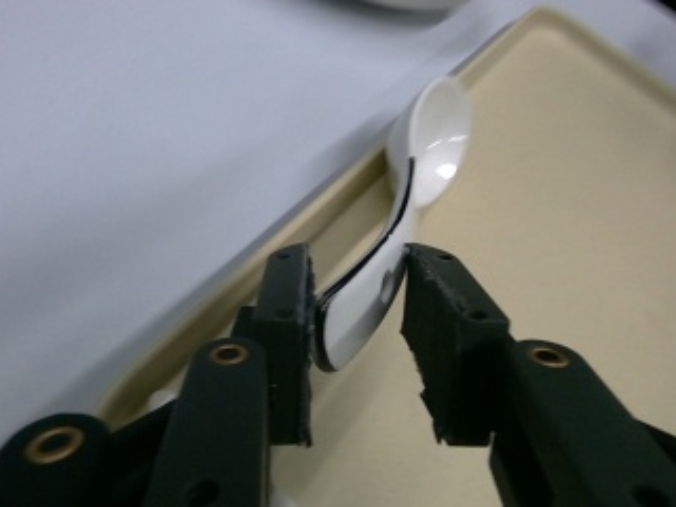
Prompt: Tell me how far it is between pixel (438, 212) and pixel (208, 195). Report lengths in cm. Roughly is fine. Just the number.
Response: 9

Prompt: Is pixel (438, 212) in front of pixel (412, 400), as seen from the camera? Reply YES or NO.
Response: NO

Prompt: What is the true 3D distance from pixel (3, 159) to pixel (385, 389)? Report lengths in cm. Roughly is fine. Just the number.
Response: 13

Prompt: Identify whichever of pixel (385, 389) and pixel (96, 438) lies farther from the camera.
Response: pixel (385, 389)

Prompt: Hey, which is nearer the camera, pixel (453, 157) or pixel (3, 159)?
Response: pixel (3, 159)

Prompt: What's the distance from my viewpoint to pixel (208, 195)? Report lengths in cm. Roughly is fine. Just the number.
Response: 15

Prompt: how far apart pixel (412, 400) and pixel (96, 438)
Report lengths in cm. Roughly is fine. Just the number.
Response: 9

